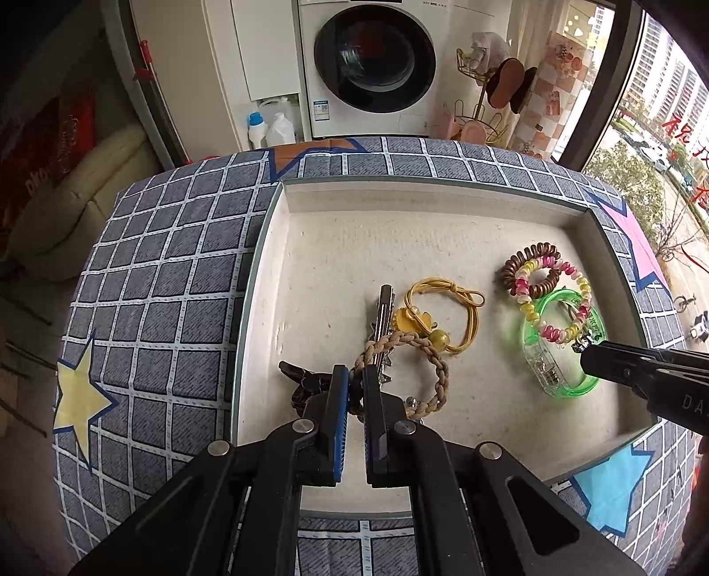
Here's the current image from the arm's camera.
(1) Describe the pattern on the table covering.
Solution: It has a grid of grey-blue denim-like squares separated by pale lines, with colourful stars near the edges.
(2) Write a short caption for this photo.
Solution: Robot gripper sorting hair accessories
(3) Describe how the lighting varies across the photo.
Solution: Daylight brightens the window side on the right, while the left side of the room is dim.
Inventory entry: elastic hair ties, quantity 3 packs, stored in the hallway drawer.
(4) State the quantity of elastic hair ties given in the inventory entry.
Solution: The entry gives a quantity of 3 packs.
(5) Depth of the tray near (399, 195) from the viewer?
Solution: 20.0 centimeters
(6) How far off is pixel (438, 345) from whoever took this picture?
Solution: 15.2 centimeters
